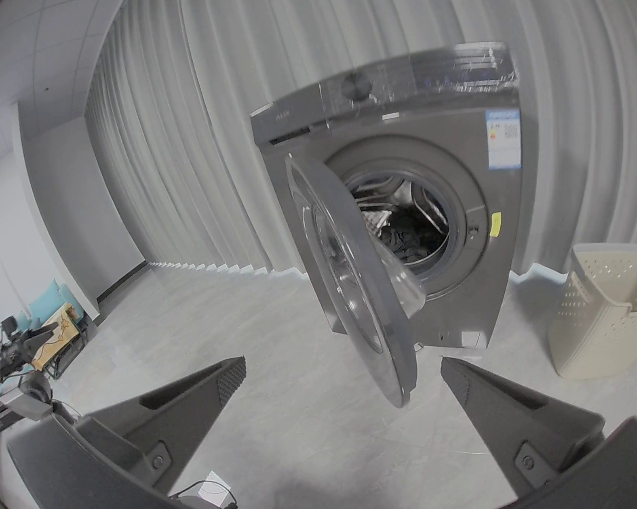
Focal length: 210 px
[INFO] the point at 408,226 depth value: 67.0 cm.
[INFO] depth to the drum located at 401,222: 68.9 cm.
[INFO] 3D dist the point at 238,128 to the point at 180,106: 55.9 cm.
